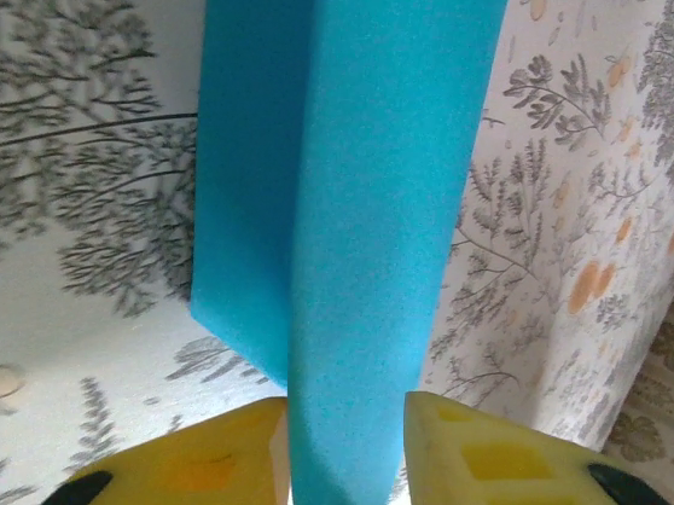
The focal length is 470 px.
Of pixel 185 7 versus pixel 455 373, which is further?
pixel 455 373

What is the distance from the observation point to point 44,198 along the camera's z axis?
8.4 centimetres

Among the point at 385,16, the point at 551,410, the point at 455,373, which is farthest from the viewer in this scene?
the point at 551,410

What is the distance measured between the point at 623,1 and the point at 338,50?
7.81 inches

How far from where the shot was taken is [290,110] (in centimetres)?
8.0

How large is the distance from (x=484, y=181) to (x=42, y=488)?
0.17m

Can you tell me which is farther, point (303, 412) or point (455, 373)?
point (455, 373)

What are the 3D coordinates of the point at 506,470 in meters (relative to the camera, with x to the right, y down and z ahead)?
(0.026, 0.033, 0.072)

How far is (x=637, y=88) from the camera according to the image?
0.25m

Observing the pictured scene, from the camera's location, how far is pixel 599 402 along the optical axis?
1.622 ft

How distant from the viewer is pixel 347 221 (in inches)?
3.16

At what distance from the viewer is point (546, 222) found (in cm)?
23.3

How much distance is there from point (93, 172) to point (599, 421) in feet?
1.97

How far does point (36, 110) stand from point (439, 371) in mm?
183

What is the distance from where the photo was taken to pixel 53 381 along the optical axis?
3.84 inches

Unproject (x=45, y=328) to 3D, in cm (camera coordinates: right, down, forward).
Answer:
(-5.7, 1.5, 9.2)

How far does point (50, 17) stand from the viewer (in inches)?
2.95

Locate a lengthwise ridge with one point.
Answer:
(304,135)
